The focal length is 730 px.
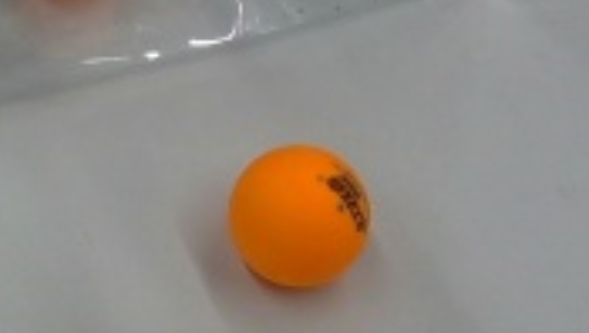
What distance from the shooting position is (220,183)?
0.232 m

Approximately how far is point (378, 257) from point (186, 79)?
0.089 meters

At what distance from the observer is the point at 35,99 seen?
23.5cm

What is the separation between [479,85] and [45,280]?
0.172 metres

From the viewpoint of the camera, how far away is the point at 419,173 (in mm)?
253

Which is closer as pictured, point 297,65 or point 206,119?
point 206,119

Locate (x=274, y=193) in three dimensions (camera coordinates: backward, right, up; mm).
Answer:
(-195, -6, -7)

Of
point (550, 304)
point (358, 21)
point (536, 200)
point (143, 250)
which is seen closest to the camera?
point (143, 250)

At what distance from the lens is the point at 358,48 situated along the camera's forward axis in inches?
11.05

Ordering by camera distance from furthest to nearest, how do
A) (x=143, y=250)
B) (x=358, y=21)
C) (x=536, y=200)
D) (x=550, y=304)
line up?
1. (x=358, y=21)
2. (x=536, y=200)
3. (x=550, y=304)
4. (x=143, y=250)

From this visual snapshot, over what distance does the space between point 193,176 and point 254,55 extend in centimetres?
5.9

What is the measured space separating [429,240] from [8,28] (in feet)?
0.526

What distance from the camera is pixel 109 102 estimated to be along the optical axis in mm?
241

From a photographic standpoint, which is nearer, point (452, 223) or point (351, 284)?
point (351, 284)

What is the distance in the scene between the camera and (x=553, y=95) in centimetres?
28.7

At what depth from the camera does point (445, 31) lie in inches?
11.63

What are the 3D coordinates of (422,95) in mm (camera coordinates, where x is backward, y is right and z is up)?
(-273, 45, 25)

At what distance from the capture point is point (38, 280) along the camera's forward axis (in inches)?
7.84

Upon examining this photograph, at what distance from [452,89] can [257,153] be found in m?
0.081

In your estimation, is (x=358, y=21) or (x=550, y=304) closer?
(x=550, y=304)

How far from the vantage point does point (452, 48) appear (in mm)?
291

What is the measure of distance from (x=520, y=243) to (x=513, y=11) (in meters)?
0.109

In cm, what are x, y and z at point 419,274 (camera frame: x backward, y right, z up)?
(-23.0, 3.7, -3.3)
